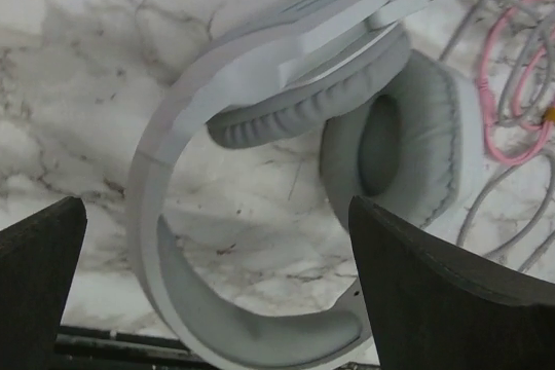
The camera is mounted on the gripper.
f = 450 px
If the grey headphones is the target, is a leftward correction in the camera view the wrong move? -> yes
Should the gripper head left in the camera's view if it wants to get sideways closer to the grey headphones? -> no
